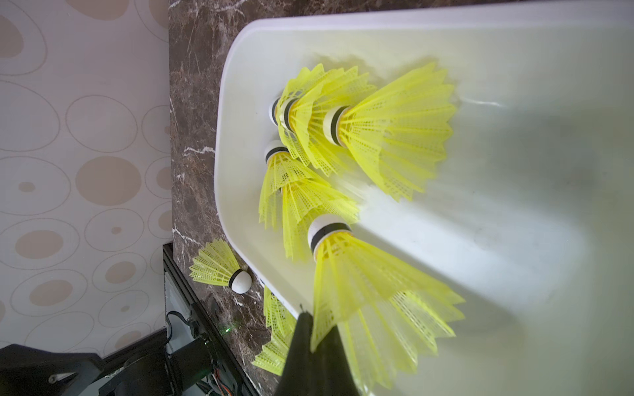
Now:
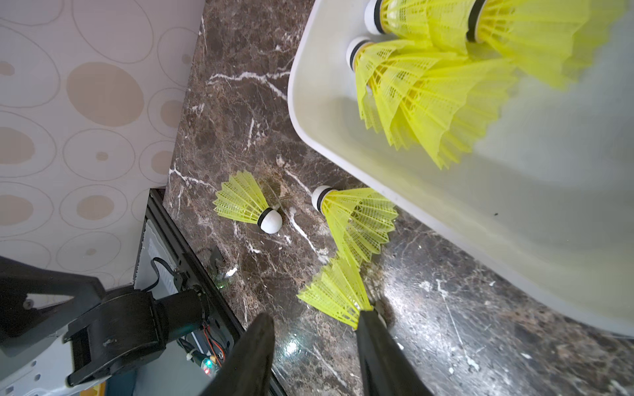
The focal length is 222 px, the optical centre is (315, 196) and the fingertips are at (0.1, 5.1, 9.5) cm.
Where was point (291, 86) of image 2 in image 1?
[216, 190]
